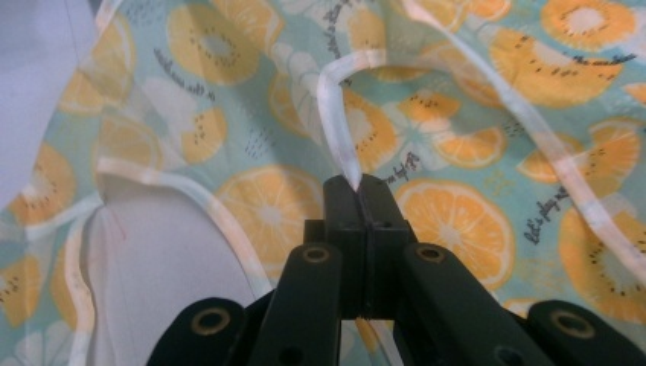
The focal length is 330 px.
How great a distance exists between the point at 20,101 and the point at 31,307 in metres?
0.132

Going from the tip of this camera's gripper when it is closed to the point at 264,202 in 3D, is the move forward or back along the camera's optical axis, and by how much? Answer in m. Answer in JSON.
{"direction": "forward", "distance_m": 0.039}

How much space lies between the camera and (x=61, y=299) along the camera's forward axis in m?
0.139

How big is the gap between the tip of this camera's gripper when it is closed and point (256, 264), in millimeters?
52

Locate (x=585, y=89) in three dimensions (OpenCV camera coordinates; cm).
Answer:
(13.2, -4.7, 16.5)

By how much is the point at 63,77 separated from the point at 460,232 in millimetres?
244

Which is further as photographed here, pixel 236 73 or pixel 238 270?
pixel 236 73

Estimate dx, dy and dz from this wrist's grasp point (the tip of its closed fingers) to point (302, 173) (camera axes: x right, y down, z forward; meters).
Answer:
(-0.018, -0.011, 0.044)

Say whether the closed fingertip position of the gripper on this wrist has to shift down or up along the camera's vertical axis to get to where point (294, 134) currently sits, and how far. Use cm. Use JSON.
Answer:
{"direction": "up", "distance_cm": 3.0}

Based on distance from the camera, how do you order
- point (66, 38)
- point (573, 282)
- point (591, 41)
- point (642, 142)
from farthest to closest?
point (66, 38), point (591, 41), point (642, 142), point (573, 282)

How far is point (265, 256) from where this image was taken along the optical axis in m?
0.139

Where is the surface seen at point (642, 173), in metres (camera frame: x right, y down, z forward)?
(0.139, -0.004, 0.143)

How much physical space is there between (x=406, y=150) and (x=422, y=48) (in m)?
0.056

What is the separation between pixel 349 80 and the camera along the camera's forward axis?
0.169 meters

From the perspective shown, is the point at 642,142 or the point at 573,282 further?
the point at 642,142

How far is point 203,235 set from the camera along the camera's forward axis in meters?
0.147

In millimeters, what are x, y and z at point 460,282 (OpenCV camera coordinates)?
(26, 19, 63)

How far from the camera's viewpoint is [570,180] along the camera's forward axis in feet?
0.473

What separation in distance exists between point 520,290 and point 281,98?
0.444 ft

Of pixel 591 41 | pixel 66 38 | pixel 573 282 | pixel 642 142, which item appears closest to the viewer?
pixel 573 282

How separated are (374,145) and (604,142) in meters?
0.105

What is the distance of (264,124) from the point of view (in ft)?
0.552

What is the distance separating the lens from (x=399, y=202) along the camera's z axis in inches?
5.74

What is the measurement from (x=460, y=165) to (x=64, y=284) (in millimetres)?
183

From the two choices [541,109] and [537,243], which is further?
[541,109]

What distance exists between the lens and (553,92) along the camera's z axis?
0.544ft

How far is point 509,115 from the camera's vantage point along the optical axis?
0.162 m
